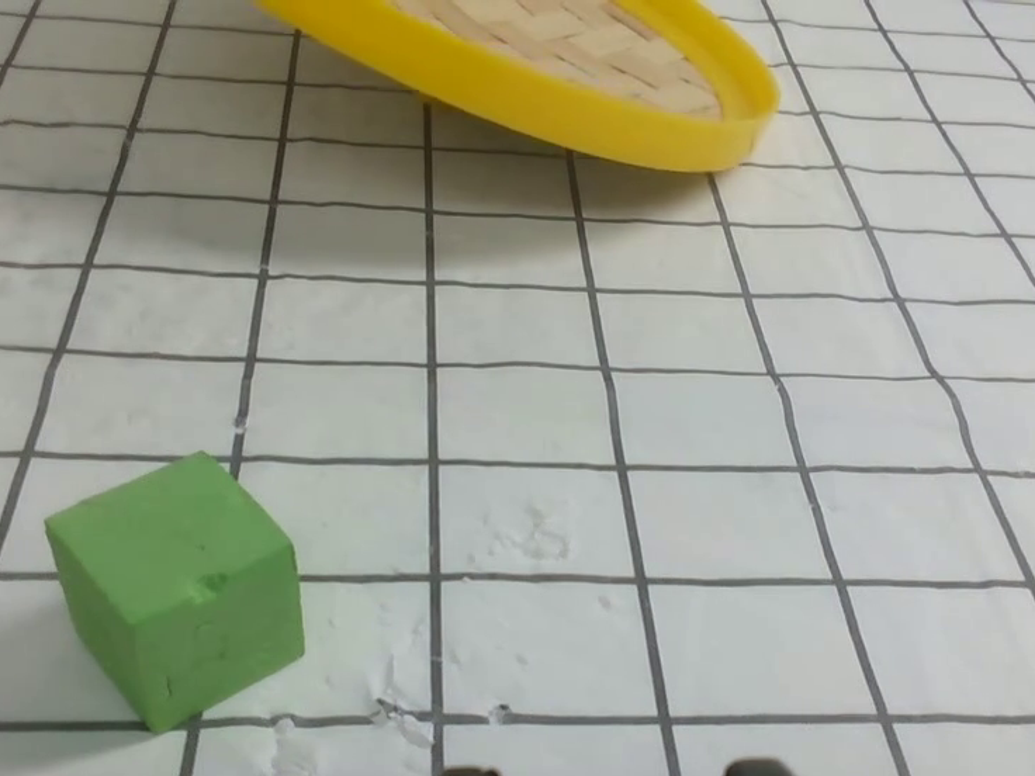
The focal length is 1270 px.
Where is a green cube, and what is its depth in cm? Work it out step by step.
Position in the image: (177, 574)
Opposite edges: (131, 481), (237, 692)
Size in pixels = √((237 - 131)² + (692 - 481)²) = 236 px
Physical size ≈ 4.6 cm
Distance from the camera = focal length × physical size / size in pixels = 1270 × 4.6 / 236 = 24.8 cm
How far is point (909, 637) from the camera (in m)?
0.29
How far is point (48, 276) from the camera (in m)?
0.36
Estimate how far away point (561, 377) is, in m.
0.34
